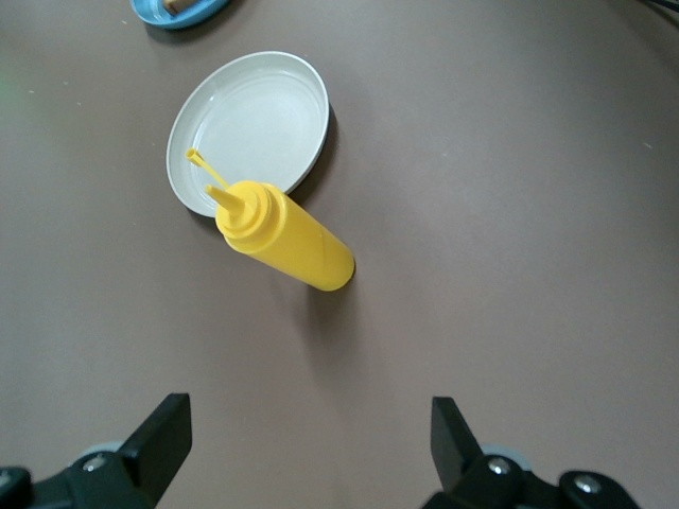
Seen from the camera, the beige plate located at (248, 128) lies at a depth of 456 mm.
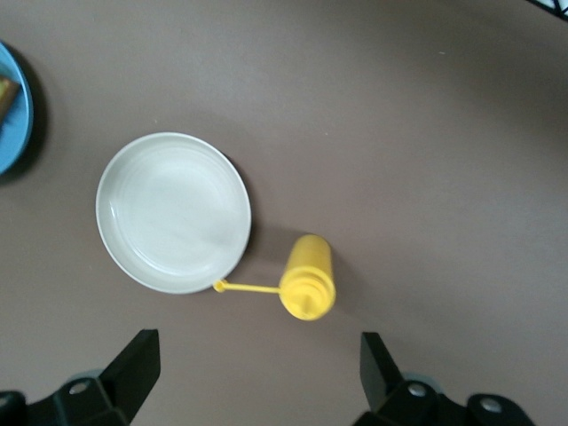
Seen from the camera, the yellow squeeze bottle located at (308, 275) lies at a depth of 290 mm.
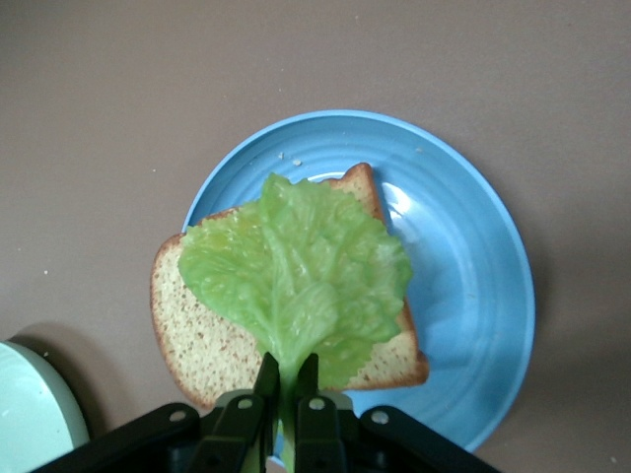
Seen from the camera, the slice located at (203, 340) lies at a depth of 213 mm.
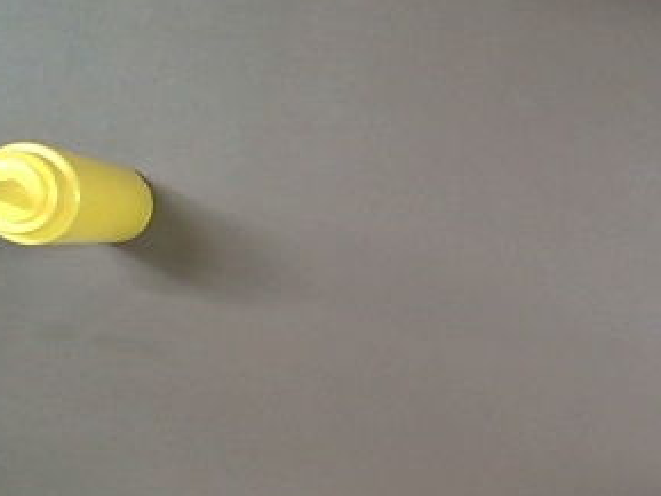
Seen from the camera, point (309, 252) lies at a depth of 573 mm.
